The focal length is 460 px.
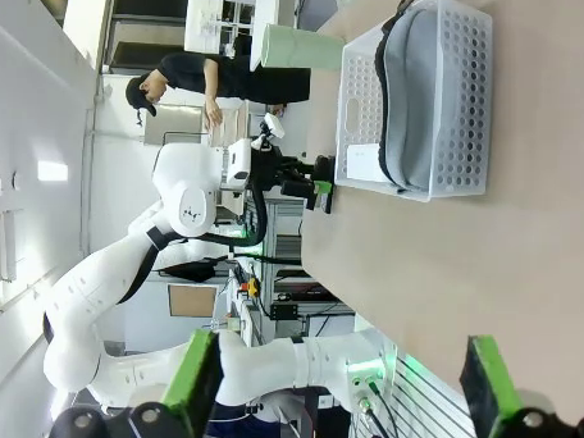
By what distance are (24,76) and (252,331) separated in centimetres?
260.1

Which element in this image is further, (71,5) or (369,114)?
(71,5)

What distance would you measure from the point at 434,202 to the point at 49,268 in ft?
14.84

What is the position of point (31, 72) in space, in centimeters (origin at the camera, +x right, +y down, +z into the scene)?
(-210.1, -114.4, 315.9)

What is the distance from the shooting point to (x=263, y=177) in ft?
2.85

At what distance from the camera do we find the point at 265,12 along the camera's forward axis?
1820mm

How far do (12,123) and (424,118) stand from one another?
3.45 metres

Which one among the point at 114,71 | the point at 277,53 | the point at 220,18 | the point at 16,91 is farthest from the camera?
the point at 114,71

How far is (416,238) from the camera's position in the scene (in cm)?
59.5

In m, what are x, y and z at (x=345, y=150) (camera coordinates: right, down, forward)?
(0.080, -0.104, 0.691)

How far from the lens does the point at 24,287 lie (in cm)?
346.4

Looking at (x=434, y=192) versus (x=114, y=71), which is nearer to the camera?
(x=434, y=192)

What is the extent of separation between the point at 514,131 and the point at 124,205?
18.544 ft

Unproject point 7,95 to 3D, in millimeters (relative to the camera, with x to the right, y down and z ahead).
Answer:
(-2061, -860, 2797)

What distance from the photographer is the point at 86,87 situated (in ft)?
15.92

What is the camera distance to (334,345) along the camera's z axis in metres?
0.97

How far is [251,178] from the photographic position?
859mm

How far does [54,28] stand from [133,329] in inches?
124.42

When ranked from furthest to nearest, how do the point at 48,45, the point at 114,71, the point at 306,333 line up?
the point at 114,71 > the point at 48,45 > the point at 306,333

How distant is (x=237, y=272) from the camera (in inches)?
110.75

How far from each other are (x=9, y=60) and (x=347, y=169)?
309.8 centimetres

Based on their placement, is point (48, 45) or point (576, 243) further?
point (48, 45)

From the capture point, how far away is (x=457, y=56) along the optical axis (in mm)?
413
